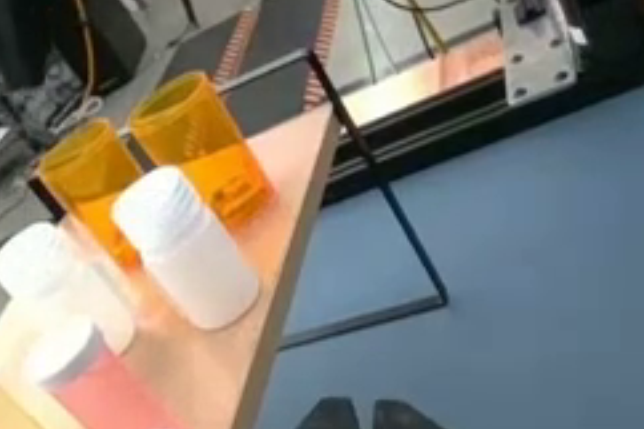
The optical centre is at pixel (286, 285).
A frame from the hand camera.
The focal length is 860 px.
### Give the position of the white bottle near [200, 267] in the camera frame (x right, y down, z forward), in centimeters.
(-3.3, -0.7, 33.5)

